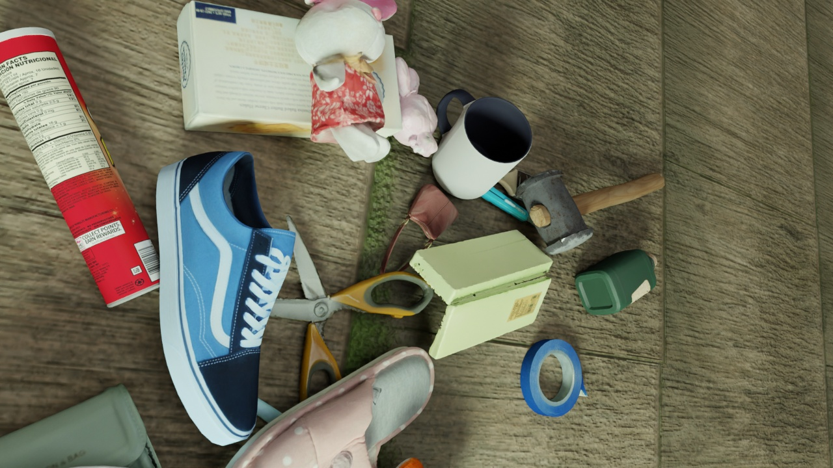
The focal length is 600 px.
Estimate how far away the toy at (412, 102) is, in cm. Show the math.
Opposite edges: (398, 57), (428, 157)
Physical size parallel to the image plane ≈ 11.5 cm
Size in pixels = √((428 - 398)² + (157 - 57)²) = 104 px
Distance from the camera = focal length · physical size / size in pixels = 600 · 11.5 / 104 = 66.3 cm
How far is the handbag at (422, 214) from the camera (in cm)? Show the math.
Opposite edges: (444, 194), (380, 274)
Physical size parallel to the image plane ≈ 11.2 cm
Size in pixels = √((444 - 380)² + (274 - 194)²) = 102 px
Distance from the camera = focal length · physical size / size in pixels = 600 · 11.2 / 102 = 65.9 cm
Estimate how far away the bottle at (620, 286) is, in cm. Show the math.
Opposite edges: (581, 301), (654, 261)
Physical size parallel to the image plane ≈ 11.4 cm
Size in pixels = √((654 - 581)² + (301 - 261)²) = 83 px
Distance from the camera = focal length · physical size / size in pixels = 600 · 11.4 / 83 = 82.4 cm
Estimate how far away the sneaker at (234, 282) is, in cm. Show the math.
Opposite edges: (221, 152), (230, 444)
Physical size parallel to the image plane ≈ 23.8 cm
Size in pixels = √((230 - 221)² + (444 - 152)²) = 292 px
Distance from the camera = focal length · physical size / size in pixels = 600 · 23.8 / 292 = 48.9 cm
